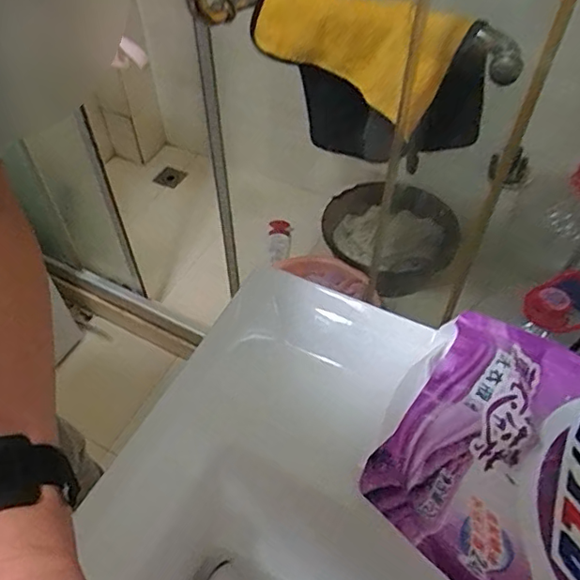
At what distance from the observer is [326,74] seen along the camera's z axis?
734 millimetres

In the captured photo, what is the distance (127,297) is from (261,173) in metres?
0.677

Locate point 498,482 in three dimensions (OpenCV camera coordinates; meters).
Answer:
(0.146, 0.136, 0.402)

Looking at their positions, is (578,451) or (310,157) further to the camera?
(310,157)

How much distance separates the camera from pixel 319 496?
44.6 cm

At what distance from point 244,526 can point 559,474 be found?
0.256 m

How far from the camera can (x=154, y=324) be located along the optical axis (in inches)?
56.17

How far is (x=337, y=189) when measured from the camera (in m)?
1.693

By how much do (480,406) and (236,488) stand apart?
0.708 feet

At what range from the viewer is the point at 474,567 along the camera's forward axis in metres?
0.370

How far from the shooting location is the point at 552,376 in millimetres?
443

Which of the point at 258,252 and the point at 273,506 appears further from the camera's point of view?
the point at 258,252

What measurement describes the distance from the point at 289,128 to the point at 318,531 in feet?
4.888

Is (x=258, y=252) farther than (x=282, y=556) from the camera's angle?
Yes

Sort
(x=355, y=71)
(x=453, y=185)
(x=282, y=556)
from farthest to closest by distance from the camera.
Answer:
1. (x=453, y=185)
2. (x=355, y=71)
3. (x=282, y=556)

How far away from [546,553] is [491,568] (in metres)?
0.042

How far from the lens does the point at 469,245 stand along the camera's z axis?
163.8cm

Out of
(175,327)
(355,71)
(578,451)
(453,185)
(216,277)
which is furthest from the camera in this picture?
(216,277)

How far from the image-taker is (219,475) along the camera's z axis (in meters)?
0.478

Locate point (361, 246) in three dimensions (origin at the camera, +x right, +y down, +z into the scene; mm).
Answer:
(197, -124, 1512)

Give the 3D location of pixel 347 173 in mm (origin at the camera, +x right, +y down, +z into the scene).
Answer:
(174, -360, 1649)

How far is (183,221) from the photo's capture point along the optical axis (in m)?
1.975

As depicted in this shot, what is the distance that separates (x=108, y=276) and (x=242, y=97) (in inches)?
30.96
